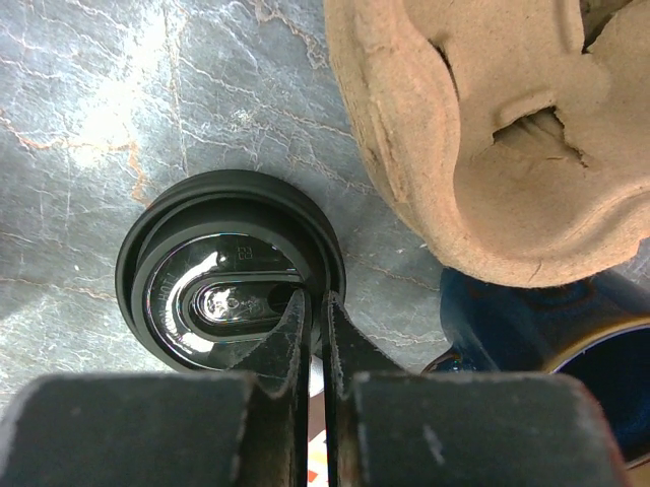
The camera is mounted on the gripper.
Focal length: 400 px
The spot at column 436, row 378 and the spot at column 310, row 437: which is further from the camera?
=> the spot at column 310, row 437
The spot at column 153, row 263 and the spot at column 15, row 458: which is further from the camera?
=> the spot at column 153, row 263
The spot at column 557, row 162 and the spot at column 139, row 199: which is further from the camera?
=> the spot at column 139, row 199
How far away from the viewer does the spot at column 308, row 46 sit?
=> 14.0 centimeters
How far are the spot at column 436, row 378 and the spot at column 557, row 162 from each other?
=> 9.8 centimeters
